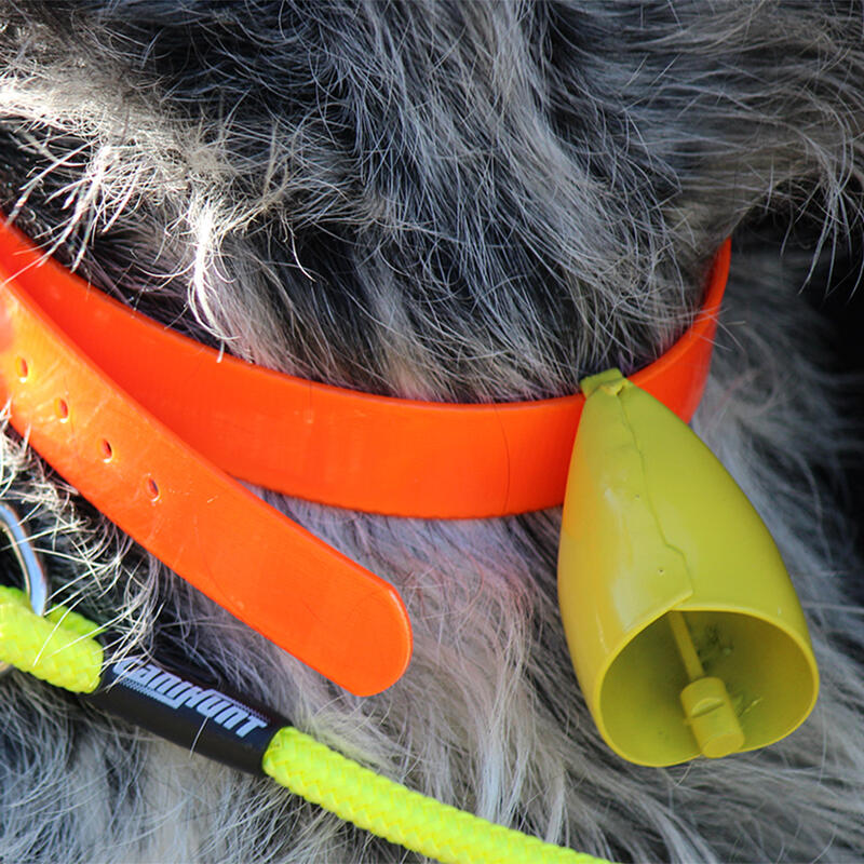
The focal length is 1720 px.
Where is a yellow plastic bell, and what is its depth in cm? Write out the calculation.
Pixel: (675, 590)
Edges: (601, 376), (727, 752)
Size in pixels = √((727 − 601)² + (752 − 376)²) = 397 px
True size ≈ 8.7 cm
Distance from the camera = focal length × true size / size in pixels = 1720 × 8.7 / 397 = 37.7 cm
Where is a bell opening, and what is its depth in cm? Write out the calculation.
Pixel: (725, 658)
Edges: (599, 707), (811, 662)
Size in pixels = √((811 − 599)² + (707 − 662)²) = 217 px
True size ≈ 4.9 cm
Distance from the camera = focal length × true size / size in pixels = 1720 × 4.9 / 217 = 38.8 cm
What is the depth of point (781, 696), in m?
0.382
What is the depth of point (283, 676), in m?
0.419
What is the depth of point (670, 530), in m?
0.367
